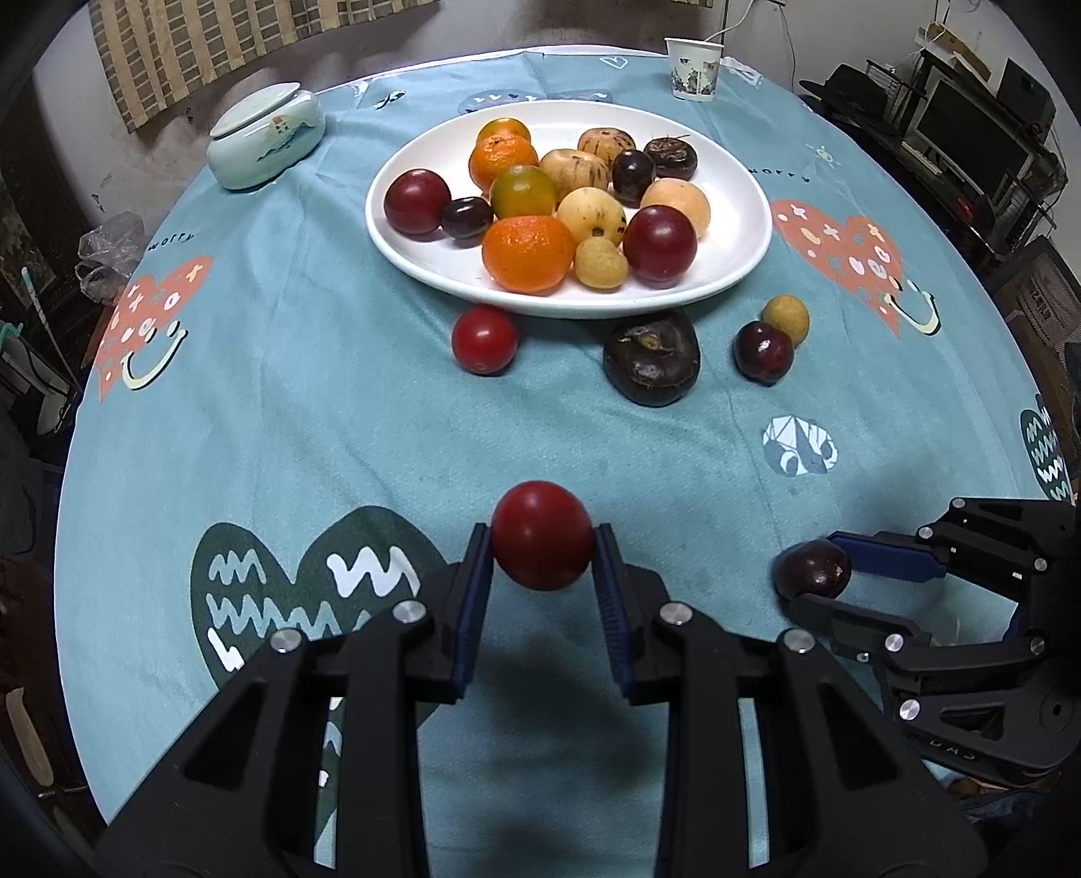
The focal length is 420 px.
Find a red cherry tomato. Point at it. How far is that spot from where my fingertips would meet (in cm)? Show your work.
Where the fingertips would meet: at (539, 537), depth ≈ 13.1 cm
Red cherry tomato: at (542, 535), depth ≈ 10.7 cm
Ahead = object depth - fingertip depth = 10.7 - 13.1 = -2.4 cm
Right of the fingertips ≈ 0.1 cm
Down from the fingertips ≈ -0.7 cm
Distance = √(ahead² + right² + down²) = √((-2.4)² + 0.1² + (-0.7)²) = 2.5 cm
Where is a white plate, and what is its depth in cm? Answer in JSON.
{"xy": [732, 229], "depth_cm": 22.3}
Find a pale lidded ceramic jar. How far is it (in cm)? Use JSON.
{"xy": [265, 136], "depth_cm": 25.2}
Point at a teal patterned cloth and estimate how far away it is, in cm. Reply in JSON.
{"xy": [304, 419], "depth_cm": 17.8}
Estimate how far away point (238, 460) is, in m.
0.169
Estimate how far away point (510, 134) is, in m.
0.221
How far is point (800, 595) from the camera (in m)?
0.127
